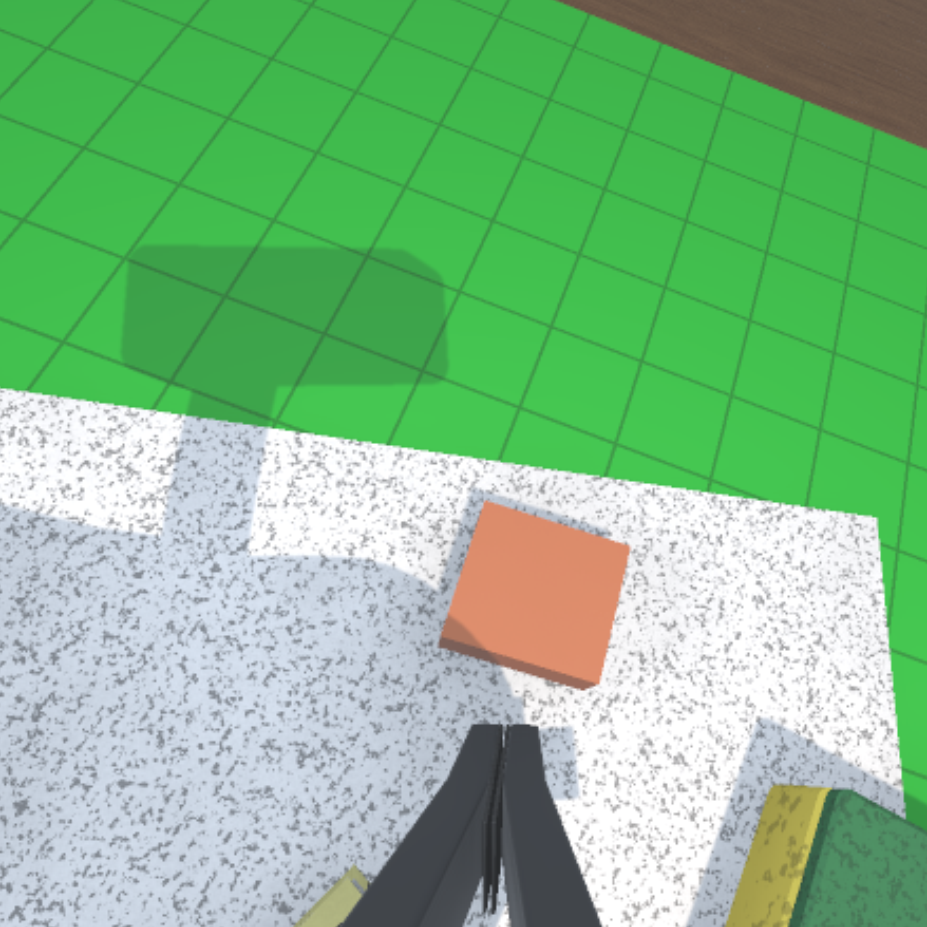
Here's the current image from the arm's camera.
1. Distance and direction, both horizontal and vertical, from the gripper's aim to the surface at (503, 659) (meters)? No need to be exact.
In the plane normal to the approach direction, the tool must move to align with the surface at (503, 659) by 0.00 metres left and 0.02 metres up.
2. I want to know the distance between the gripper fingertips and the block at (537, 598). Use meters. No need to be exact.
Measured at the fingertips, my distance to the block at (537, 598) is 0.03 metres.
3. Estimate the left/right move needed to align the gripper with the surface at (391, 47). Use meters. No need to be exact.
The TCP must translate sideways to align with the surface at (391, 47), by 0.04 metres left.
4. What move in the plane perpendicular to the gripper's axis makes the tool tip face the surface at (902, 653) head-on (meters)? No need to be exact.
The alignment correction needed for the surface at (902, 653) in the gripper's own frame is 0.10 metres right and 0.01 metres up.
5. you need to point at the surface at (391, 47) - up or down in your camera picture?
For pointing at the surface at (391, 47), the required shift in the wrist image is up.
